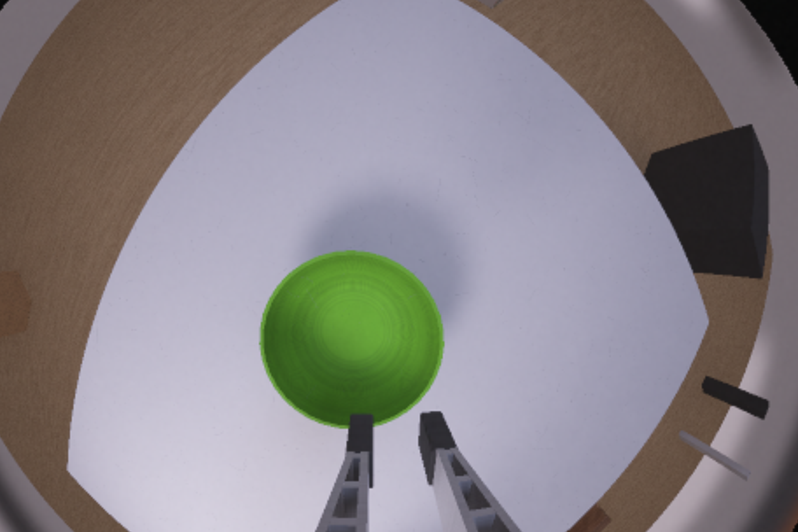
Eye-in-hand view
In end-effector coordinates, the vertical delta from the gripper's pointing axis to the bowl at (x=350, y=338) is 0.6 cm up.
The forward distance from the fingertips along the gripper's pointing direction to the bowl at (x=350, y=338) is 13.7 cm.
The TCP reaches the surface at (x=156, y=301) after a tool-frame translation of 23.2 cm left, 3.9 cm up and 13.4 cm forward.
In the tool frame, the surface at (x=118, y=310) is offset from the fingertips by 29.7 cm left, 3.0 cm up and 13.2 cm forward.
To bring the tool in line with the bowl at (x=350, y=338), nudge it left.
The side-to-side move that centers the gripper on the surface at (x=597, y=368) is 25.8 cm right.
